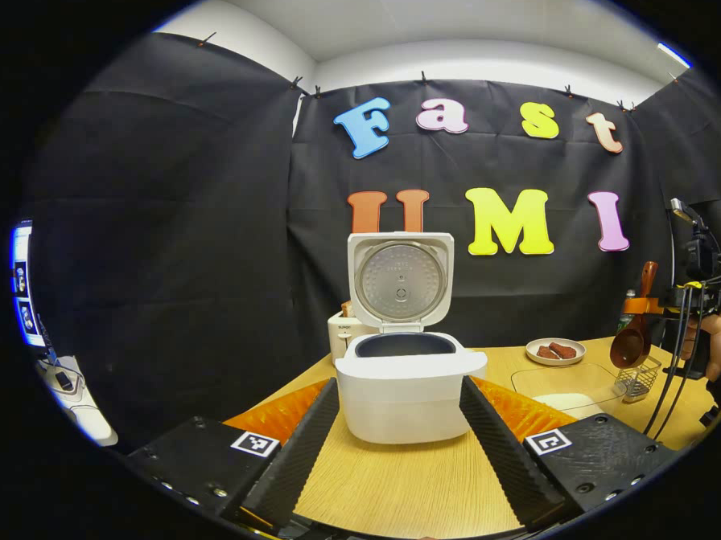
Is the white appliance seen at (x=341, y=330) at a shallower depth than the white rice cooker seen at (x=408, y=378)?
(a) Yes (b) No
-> (b) No
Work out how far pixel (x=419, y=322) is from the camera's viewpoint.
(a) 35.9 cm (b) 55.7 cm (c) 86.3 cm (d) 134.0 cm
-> (b) 55.7 cm
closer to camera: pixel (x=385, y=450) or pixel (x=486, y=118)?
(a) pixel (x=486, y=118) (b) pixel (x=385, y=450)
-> (b) pixel (x=385, y=450)
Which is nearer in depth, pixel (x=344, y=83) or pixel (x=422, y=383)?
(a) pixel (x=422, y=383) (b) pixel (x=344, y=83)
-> (a) pixel (x=422, y=383)
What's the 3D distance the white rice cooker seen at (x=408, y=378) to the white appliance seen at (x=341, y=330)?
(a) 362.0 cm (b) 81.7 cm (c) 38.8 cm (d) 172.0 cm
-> (c) 38.8 cm
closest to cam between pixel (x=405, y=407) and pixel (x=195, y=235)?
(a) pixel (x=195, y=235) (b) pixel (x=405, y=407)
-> (b) pixel (x=405, y=407)
